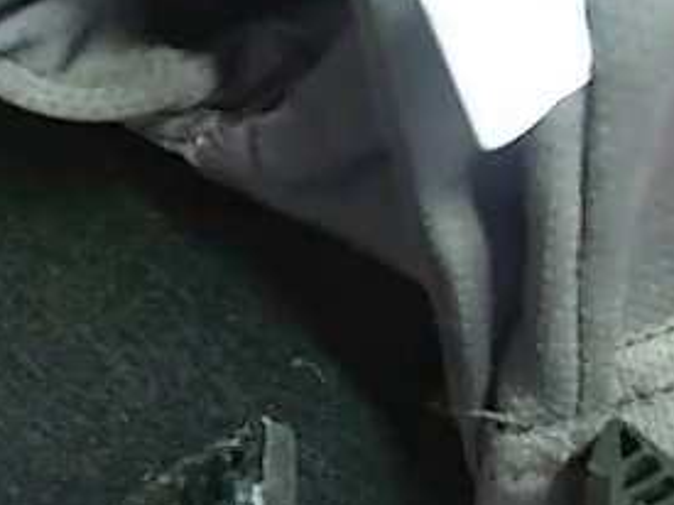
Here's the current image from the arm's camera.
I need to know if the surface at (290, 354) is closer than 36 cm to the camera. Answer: Yes.
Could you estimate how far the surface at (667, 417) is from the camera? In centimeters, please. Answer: 13.1 cm.
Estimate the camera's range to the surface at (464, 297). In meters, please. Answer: 0.122 m.
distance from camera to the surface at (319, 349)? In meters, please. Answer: 0.149 m.
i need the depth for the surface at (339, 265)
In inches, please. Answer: 5.8 in.
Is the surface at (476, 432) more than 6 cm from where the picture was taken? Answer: Yes.
